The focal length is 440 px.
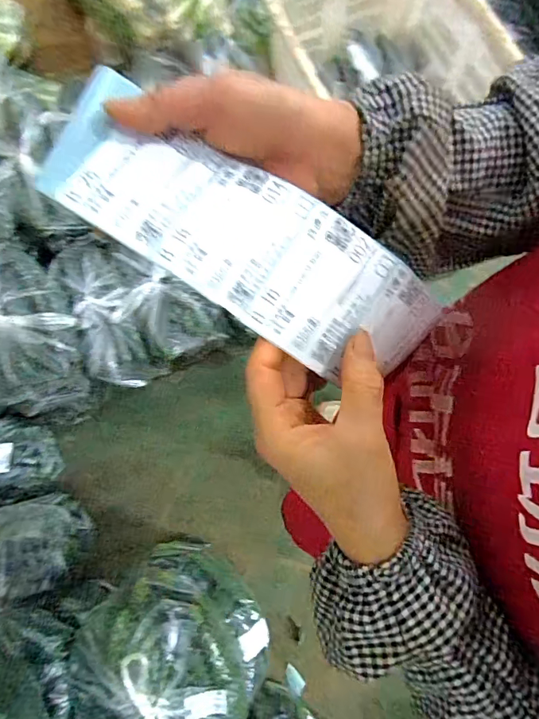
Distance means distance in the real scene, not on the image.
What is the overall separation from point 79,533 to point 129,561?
0.482 feet

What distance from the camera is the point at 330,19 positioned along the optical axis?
1.233 metres

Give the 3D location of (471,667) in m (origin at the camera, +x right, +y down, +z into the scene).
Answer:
(0.099, 0.151, 0.218)

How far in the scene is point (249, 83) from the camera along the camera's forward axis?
8.25 inches

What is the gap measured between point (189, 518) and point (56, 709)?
0.492m

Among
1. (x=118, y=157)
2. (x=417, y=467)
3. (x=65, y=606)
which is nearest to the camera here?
(x=118, y=157)

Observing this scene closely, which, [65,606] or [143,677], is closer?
[143,677]

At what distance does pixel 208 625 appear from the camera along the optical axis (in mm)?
791

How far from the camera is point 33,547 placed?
3.137 ft

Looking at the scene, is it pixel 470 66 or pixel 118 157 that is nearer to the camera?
pixel 118 157

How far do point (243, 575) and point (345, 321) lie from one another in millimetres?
1092

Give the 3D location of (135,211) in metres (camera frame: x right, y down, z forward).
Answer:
(-0.063, -0.070, 0.208)

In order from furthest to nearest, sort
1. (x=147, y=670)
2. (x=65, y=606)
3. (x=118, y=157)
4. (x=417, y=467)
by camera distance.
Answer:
(x=65, y=606)
(x=147, y=670)
(x=417, y=467)
(x=118, y=157)

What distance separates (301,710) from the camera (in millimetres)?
1026

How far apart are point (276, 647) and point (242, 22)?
5.707 ft

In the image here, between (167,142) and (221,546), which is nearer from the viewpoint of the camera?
(167,142)

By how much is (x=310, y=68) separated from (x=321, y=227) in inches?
38.72

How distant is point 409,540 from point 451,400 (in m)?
0.120

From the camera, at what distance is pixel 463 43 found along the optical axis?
44.20 inches

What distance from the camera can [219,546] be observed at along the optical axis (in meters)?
1.194

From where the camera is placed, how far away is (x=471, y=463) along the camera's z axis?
0.845 ft

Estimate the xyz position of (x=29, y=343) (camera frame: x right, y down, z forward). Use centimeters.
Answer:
(-52.4, -3.4, 97.0)

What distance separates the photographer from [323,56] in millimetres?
1305
